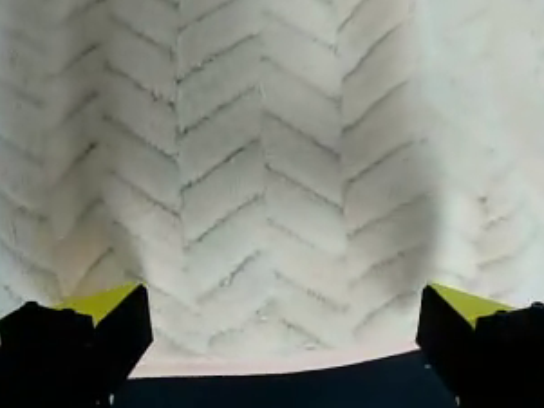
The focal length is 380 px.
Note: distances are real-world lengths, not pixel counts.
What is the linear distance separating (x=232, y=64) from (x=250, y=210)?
46mm

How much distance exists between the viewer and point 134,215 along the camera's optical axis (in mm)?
117

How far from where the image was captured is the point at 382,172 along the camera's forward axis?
0.117m

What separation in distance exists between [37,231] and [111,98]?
0.180 ft

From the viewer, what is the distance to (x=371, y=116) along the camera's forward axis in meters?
0.115

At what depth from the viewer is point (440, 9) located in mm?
112

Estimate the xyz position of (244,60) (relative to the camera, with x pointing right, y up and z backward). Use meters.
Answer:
(-0.009, 0.045, -0.113)

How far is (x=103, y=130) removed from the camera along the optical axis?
0.114 metres

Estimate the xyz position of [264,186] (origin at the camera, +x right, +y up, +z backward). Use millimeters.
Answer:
(-2, 5, -116)

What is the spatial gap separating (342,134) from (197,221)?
5.2 cm

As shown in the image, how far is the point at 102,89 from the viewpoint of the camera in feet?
0.370

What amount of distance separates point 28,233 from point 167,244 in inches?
2.16

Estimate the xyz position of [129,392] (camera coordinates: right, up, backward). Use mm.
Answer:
(-54, -73, -126)

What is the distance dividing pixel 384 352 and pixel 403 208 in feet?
0.172

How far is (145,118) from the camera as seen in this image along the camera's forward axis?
0.114 metres

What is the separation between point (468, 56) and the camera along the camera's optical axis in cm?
11.4

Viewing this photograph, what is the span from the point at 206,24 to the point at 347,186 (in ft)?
0.227

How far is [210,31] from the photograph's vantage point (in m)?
0.112
